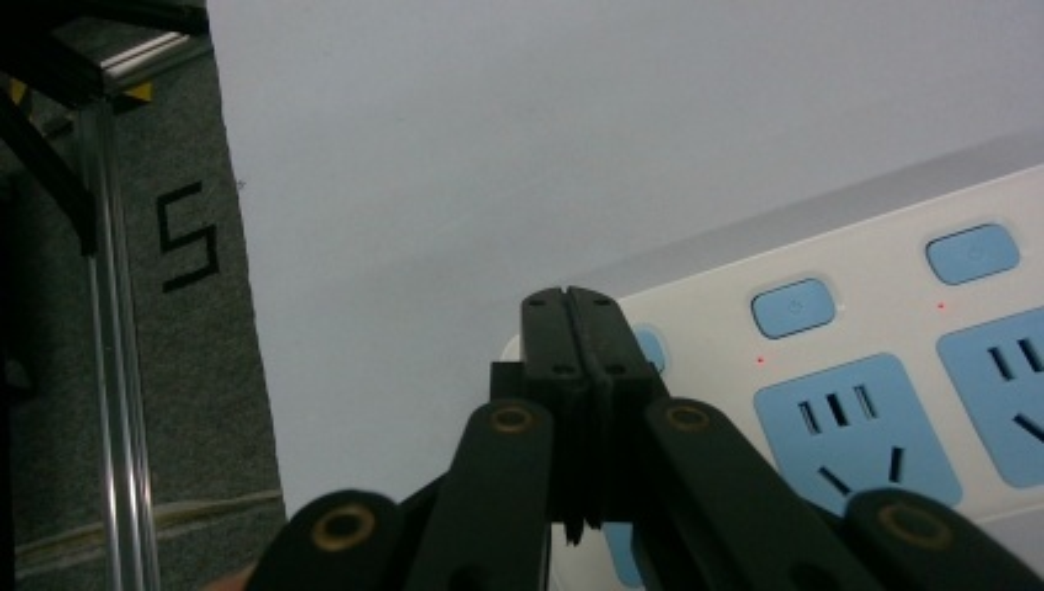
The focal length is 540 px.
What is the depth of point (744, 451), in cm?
6.5
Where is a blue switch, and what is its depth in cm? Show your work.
Pixel: (976, 252)
Opposite edges: (966, 233), (980, 277)
Apparent size = sqrt((980 - 966)^2 + (277 - 233)^2) = 46 px
Actual size: about 1.1 cm
Distance = focal length * actual size / apparent size = 540 * 1.1 / 46 = 12.9 cm
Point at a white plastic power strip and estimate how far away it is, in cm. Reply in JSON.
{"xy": [899, 309], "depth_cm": 12.4}
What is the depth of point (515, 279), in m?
0.17
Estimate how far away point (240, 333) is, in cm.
100.9
